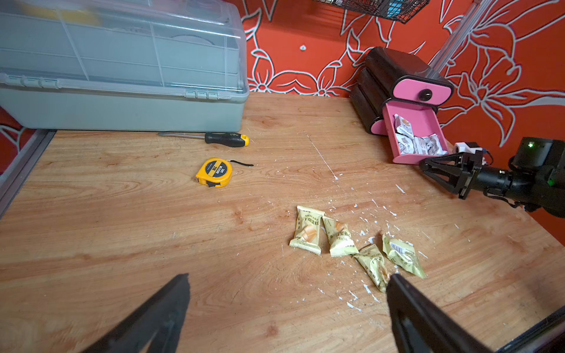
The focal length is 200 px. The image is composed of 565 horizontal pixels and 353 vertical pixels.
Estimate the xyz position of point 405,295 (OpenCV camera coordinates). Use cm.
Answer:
(4.7, 4.5, 7.7)

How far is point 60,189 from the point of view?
31.8 centimetres

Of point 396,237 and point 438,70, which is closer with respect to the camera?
point 396,237

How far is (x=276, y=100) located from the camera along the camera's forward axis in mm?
640

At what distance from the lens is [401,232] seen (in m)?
0.411

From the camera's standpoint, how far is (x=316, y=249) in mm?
331

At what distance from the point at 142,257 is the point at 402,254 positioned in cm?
41.8

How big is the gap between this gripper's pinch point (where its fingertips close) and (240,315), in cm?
22.2

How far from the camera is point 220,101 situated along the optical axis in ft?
1.333

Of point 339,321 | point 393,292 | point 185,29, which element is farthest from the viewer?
point 185,29

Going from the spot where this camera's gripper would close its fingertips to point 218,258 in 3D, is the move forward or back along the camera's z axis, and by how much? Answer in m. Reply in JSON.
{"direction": "forward", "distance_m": 0.209}

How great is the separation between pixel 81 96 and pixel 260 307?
44.2 cm

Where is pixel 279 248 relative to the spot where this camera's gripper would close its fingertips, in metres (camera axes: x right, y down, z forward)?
(-0.009, 0.071, 0.239)

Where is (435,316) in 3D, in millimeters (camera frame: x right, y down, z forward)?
(50, 45, 65)

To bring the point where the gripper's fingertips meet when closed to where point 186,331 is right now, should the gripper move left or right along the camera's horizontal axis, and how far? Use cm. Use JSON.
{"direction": "left", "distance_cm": 12.1}

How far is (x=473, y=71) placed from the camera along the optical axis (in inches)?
27.91

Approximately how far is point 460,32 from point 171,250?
1.108m

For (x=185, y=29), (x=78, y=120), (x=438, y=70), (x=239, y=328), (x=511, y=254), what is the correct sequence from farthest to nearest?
1. (x=438, y=70)
2. (x=511, y=254)
3. (x=78, y=120)
4. (x=185, y=29)
5. (x=239, y=328)

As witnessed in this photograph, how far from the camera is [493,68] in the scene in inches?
25.82

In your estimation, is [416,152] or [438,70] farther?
[438,70]

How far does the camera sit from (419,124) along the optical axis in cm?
58.8

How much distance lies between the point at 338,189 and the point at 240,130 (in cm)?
27.9

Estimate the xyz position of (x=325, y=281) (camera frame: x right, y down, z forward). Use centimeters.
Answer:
(6.4, 16.5, 31.6)

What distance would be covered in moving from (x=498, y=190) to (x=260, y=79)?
665 millimetres

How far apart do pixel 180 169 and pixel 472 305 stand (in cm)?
57.8

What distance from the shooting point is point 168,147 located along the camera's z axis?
0.422 meters

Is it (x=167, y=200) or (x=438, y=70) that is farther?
(x=438, y=70)
